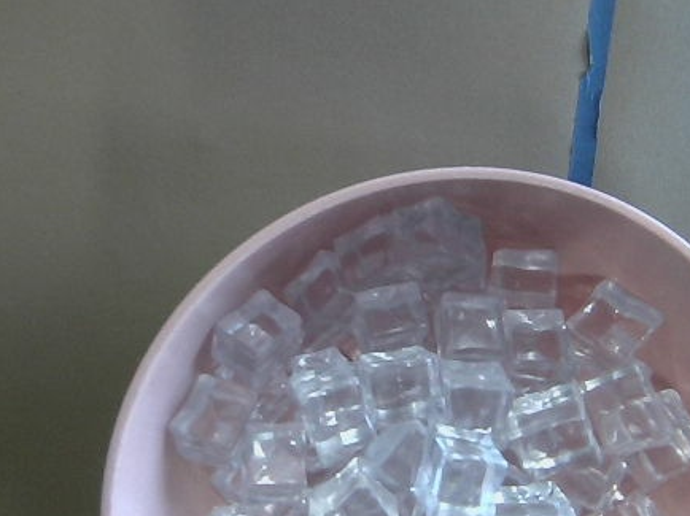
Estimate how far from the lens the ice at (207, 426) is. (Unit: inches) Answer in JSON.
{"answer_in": 9.8}
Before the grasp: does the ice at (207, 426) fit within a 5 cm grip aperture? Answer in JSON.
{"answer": true}
